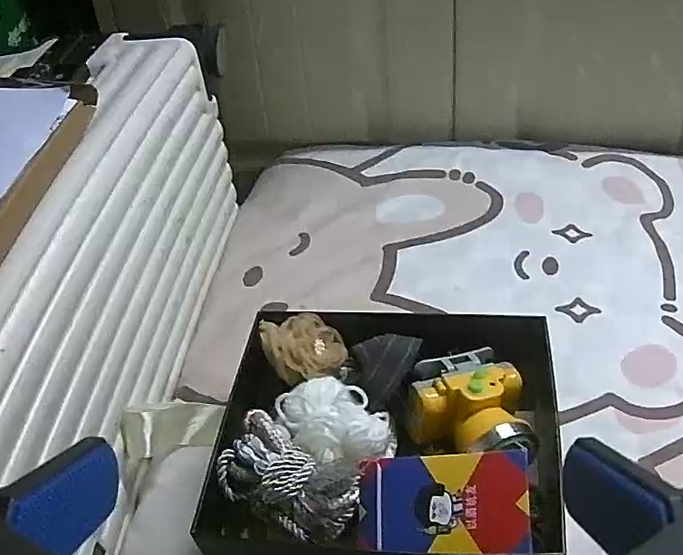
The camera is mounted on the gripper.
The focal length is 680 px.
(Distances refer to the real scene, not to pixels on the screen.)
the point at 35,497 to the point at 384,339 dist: 0.340 metres
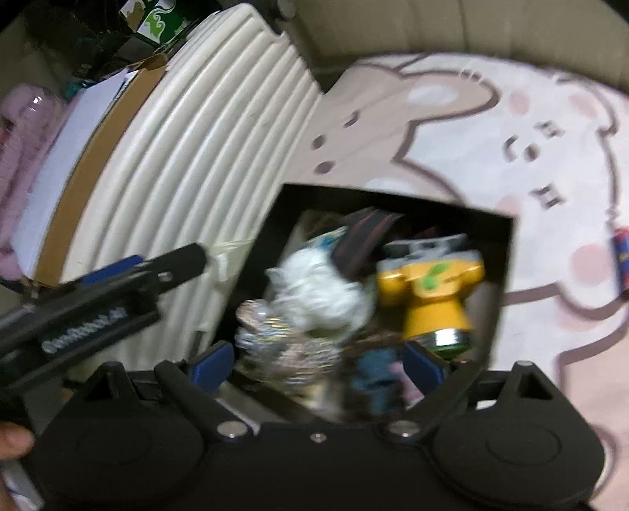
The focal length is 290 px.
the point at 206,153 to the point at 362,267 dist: 0.194 metres
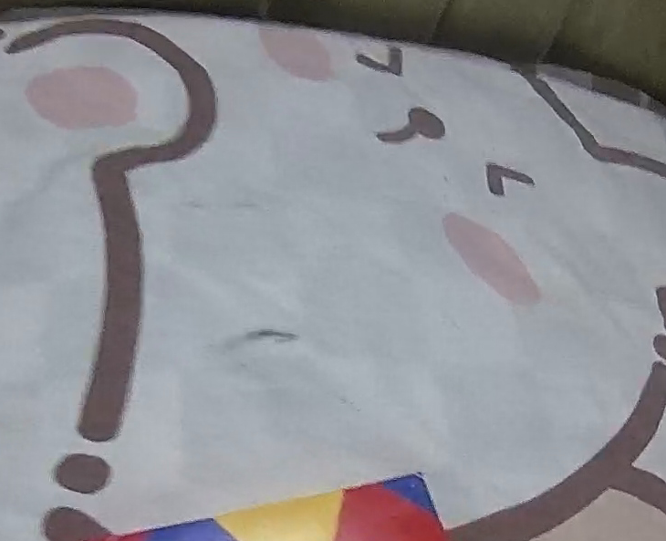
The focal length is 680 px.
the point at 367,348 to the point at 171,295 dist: 0.064 metres
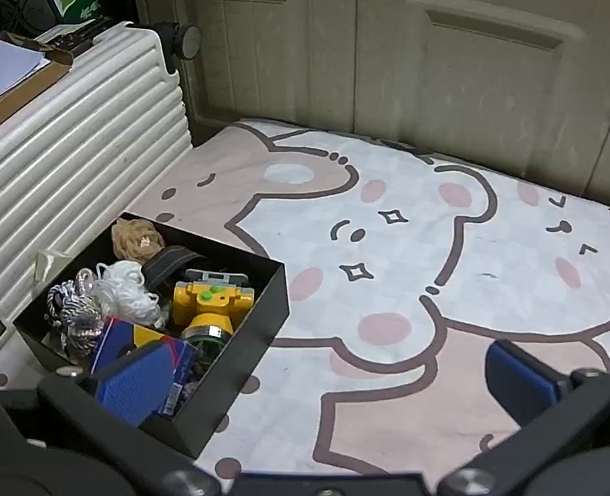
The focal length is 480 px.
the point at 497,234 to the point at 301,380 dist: 0.300 metres
